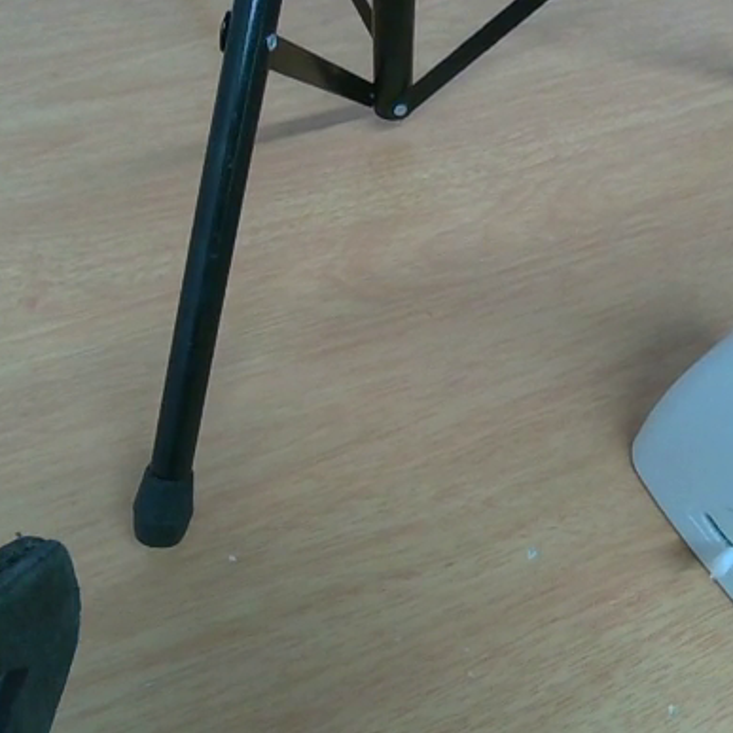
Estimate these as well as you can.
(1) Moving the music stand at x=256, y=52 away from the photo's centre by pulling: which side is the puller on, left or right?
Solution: left
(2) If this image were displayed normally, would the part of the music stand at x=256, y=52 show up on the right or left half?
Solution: left
